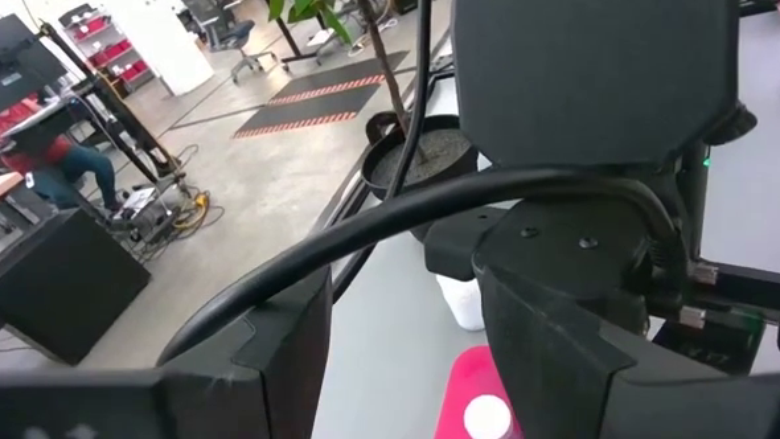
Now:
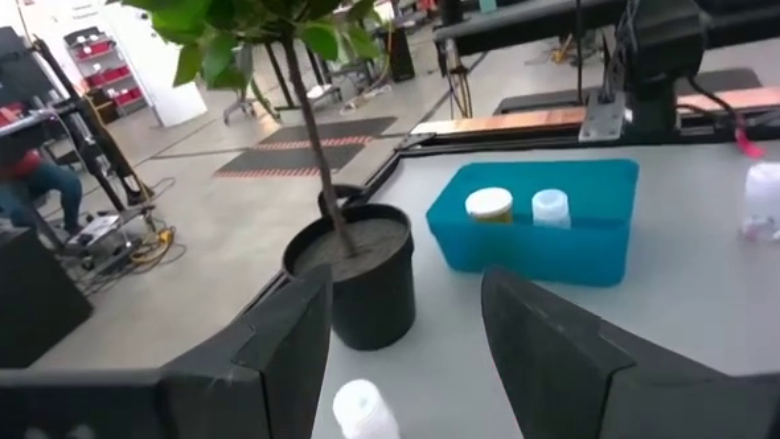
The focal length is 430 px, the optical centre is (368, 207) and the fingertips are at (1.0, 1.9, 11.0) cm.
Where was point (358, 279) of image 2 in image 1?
[431, 179]
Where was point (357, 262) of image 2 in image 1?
[428, 167]
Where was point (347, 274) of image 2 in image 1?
[421, 177]
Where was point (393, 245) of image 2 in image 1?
[459, 148]
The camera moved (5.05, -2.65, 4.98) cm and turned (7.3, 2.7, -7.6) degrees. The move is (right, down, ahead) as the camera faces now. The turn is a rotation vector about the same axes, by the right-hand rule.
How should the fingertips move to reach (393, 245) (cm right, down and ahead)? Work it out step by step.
Match in image 1: (459, 148)
Lens distortion: small
Without the rotation = (459, 148) rotated by (-7.3, -2.7, 7.6) degrees = (441, 214)
Disparity in x = 441 - 393 = 48 px
Pixels from centre = 441 - 368 = 73 px
Depth = (focal length * move right - pixels from centre * move ahead) / disparity = (430 * 5.05 - 73 * 4.98) / 48 = (2171.5 - 363.54) / 48 = 1807.96 / 48 = 37.7 cm
Right of the camera = (x - centre x) * depth / focal length = (393 - 368) * 37.7 / 430 = 2.2 cm
Down from the camera = (y - centre y) * depth / focal length = (245 - 207) * 37.7 / 430 = 3.3 cm
From the fingertips = (right, down, depth) - fingertips = (2.2, 3.3, 37.7) - (1.0, 1.9, 11.0) = (1.2, 1.4, 26.7) cm
Would closing now pinch that exact spot? no
